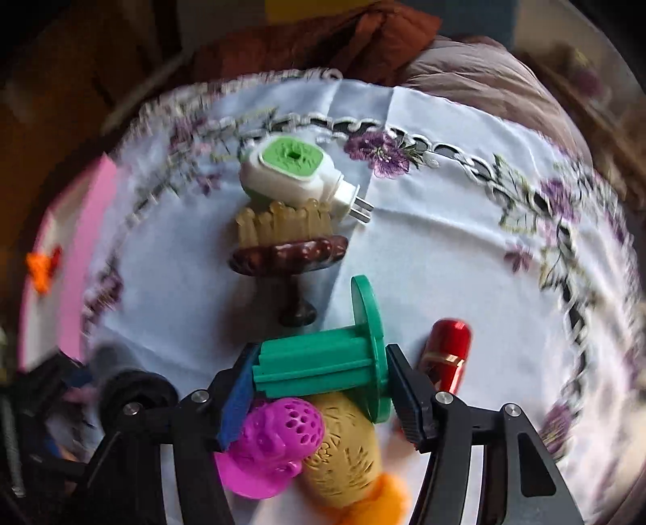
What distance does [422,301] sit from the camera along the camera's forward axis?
14.7 cm

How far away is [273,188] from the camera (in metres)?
0.138

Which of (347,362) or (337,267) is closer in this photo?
(347,362)

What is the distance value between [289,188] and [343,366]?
0.101 metres

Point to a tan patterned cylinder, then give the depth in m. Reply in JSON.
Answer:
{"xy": [347, 456], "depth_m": 0.098}

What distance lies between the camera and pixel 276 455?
79 millimetres

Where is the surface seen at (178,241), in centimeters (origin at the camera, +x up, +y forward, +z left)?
(3.3, 17.4, 11.5)

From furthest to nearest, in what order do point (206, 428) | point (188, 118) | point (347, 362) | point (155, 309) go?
1. point (188, 118)
2. point (155, 309)
3. point (347, 362)
4. point (206, 428)

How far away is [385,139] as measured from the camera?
0.193m

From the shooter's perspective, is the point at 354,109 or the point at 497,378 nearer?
the point at 497,378

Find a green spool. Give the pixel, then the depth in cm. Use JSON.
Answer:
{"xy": [323, 360], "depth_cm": 10.0}

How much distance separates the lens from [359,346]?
102 mm

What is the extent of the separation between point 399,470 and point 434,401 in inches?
3.26

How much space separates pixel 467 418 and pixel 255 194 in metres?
0.159

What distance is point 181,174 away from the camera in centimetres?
20.0

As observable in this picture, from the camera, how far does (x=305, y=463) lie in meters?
0.098

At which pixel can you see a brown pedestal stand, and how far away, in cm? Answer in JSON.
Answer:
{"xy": [291, 255], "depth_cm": 10.6}

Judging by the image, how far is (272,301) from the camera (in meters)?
0.154

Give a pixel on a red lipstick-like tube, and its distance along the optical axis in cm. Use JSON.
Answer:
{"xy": [446, 351], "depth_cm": 11.8}

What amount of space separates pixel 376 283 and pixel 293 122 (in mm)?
182

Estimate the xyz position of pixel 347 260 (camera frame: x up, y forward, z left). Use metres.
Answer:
(0.014, 0.159, -0.017)
